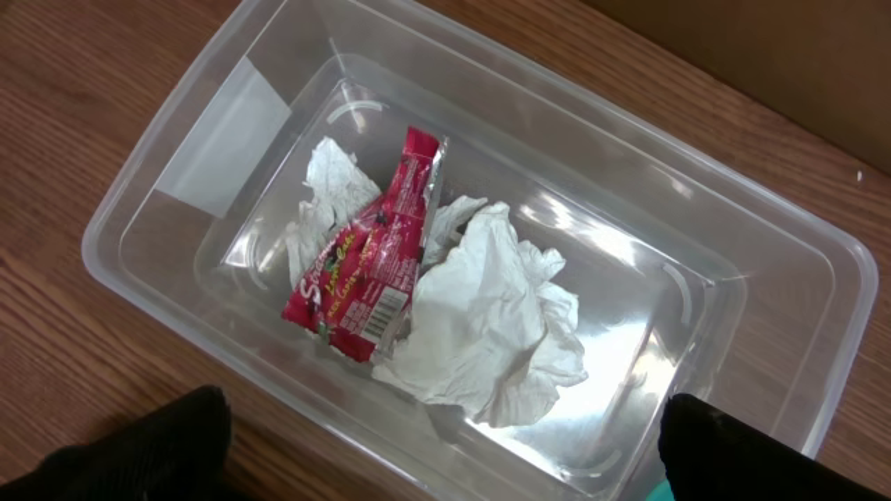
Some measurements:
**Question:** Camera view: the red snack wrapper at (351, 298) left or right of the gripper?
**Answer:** left

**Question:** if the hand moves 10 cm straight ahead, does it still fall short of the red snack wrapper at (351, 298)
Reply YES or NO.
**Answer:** YES

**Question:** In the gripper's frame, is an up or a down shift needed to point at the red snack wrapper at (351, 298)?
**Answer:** down

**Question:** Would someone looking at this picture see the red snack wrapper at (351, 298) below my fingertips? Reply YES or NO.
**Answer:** NO

